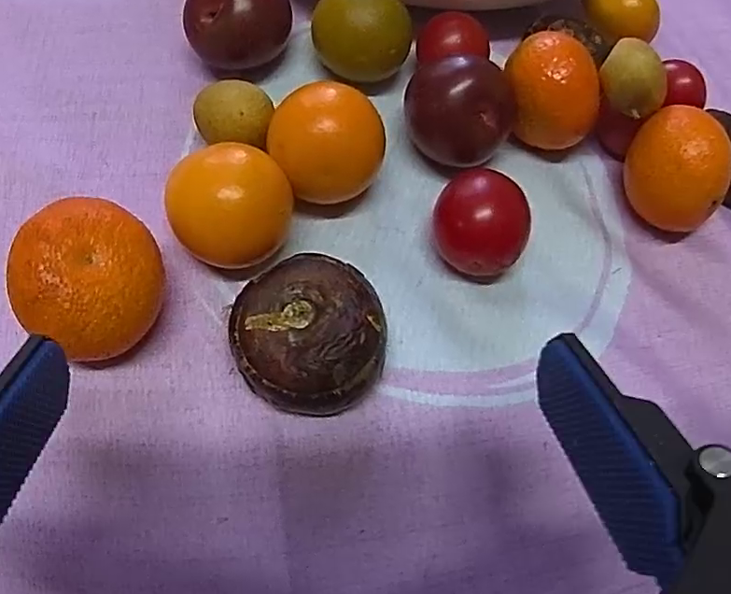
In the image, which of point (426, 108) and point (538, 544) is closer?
point (538, 544)

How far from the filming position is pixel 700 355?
6.96 inches

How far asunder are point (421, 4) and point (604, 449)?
0.187 metres

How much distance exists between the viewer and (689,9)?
0.272m

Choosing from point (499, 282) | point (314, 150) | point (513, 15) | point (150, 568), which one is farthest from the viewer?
point (513, 15)

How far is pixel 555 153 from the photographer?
0.683 feet

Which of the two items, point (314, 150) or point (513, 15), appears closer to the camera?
point (314, 150)

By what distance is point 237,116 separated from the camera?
17.2 centimetres

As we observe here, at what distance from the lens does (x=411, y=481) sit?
0.490 feet

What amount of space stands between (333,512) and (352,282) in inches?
2.40

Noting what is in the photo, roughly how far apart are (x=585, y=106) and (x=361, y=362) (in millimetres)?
119

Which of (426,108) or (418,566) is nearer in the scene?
(418,566)

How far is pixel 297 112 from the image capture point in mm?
160

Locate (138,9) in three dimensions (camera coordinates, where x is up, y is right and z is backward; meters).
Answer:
(0.123, -0.099, -0.214)

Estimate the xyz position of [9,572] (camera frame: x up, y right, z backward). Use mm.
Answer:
(-80, -90, -121)

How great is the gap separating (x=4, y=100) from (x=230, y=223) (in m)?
0.122

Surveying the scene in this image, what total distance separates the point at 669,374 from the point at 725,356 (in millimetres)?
29

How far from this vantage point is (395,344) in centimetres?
16.6

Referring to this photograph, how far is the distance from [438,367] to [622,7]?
0.185m

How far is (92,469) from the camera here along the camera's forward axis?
13.8 cm

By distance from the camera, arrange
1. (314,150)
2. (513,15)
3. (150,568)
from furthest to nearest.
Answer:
1. (513,15)
2. (314,150)
3. (150,568)

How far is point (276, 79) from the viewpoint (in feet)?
0.676

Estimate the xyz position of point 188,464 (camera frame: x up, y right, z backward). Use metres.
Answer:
(-0.046, -0.045, -0.143)
